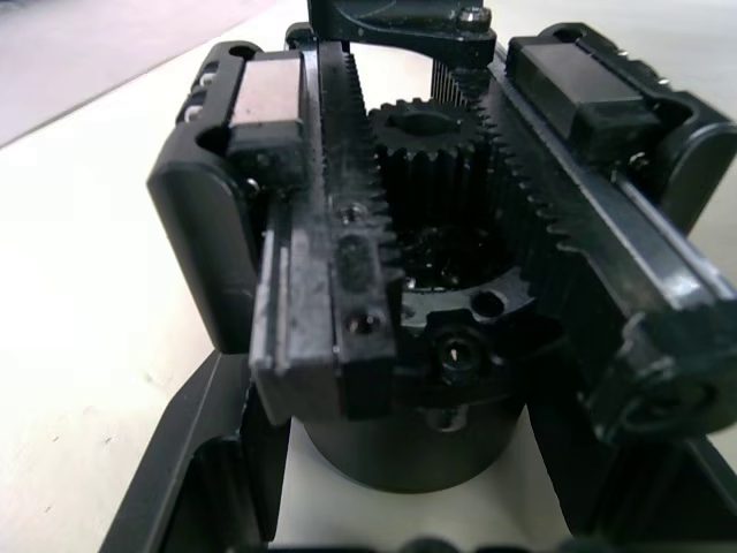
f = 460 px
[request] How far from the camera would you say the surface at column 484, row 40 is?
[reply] about 3in
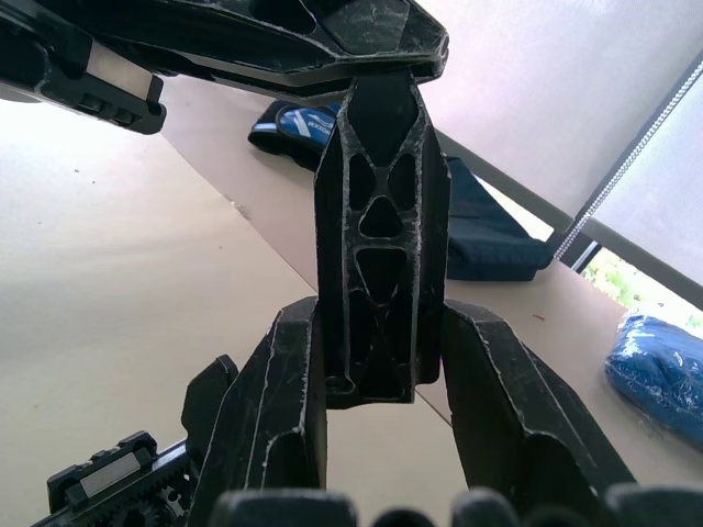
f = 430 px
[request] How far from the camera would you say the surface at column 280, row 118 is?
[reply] about 22in
